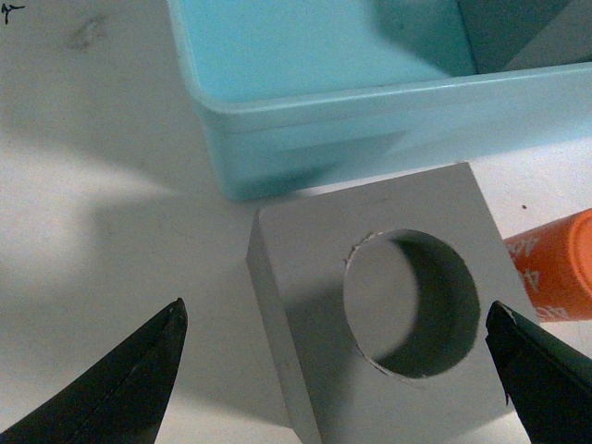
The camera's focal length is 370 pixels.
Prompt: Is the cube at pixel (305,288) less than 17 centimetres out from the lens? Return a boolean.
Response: True

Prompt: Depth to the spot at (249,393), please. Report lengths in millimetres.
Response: Estimated at 182 millimetres.

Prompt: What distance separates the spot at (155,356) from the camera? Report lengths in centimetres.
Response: Maybe 8.2 centimetres.

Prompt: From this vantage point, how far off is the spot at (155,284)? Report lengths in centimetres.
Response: Roughly 19.0 centimetres.

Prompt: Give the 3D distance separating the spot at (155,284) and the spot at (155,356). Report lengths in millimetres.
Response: Looks like 116 millimetres.

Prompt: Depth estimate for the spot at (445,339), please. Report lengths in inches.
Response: Around 5.1 inches.

